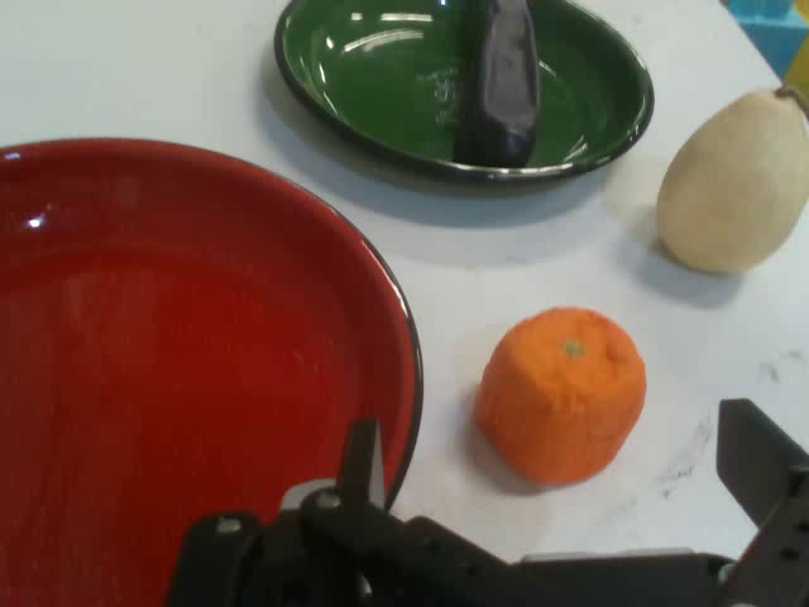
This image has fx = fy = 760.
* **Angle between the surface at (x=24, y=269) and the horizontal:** 13 degrees
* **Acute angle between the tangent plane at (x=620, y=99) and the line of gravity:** 41 degrees
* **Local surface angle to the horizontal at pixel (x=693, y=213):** 86 degrees
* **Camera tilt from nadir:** 42 degrees
